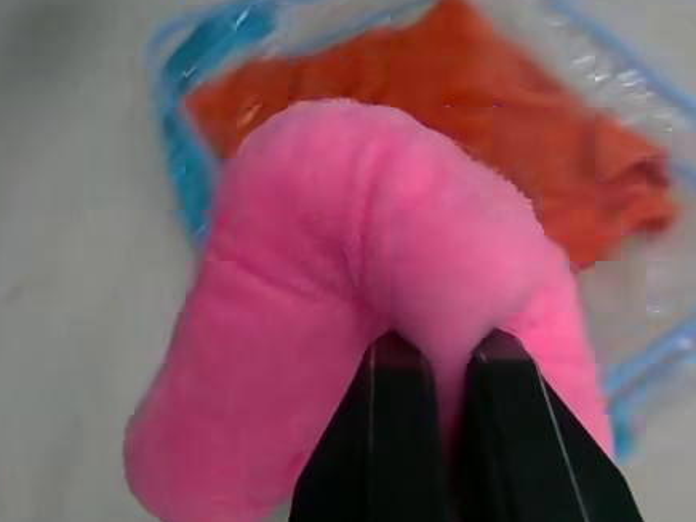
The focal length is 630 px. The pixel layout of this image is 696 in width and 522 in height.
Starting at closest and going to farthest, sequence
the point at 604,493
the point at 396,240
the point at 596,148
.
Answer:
the point at 604,493
the point at 396,240
the point at 596,148

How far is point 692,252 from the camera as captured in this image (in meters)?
0.241

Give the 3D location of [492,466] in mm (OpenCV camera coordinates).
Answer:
(15, 21, 63)

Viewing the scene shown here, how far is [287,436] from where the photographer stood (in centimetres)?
11.0

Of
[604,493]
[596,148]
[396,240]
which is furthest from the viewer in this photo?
[596,148]

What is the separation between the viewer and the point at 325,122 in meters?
0.096

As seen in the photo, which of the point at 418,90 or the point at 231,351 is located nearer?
the point at 231,351

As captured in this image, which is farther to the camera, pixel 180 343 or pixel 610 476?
pixel 180 343

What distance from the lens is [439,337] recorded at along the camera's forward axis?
3.06 inches

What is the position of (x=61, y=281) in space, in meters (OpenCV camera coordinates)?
(-0.128, 0.009, 0.289)

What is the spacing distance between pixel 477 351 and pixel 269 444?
2.04 inches

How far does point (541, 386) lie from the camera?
0.229ft

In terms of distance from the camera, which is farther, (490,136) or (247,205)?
(490,136)

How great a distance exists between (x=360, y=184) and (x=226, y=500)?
0.065 metres

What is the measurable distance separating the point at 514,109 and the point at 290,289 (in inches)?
8.40

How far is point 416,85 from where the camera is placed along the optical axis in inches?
11.70

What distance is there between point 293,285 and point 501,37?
0.261 meters

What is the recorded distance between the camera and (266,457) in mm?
112

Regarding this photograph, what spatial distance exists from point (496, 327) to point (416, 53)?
25.5cm

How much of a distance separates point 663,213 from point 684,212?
0.018m

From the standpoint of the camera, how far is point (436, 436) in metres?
0.065

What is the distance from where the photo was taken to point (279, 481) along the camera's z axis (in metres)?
0.113

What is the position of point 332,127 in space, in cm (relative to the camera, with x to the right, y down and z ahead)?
(-0.2, -2.0, 9.6)
